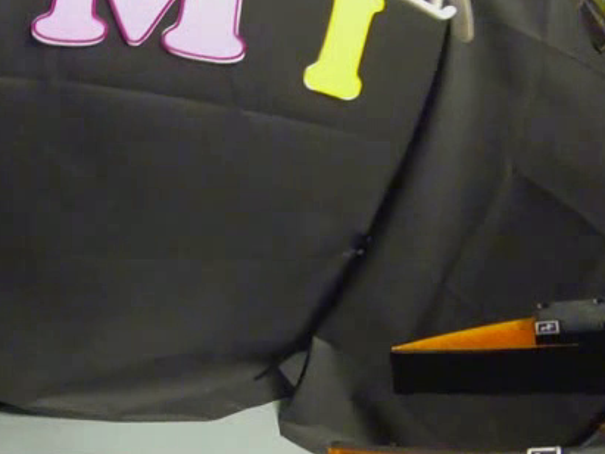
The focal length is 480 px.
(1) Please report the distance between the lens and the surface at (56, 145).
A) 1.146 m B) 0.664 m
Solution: B) 0.664 m
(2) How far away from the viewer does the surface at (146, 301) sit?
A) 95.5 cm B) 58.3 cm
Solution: A) 95.5 cm
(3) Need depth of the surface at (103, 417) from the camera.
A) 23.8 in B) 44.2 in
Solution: B) 44.2 in
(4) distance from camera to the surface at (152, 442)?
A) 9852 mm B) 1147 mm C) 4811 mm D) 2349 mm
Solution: B) 1147 mm
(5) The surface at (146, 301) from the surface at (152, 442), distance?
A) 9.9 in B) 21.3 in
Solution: B) 21.3 in
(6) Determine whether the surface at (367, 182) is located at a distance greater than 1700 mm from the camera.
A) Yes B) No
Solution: B) No
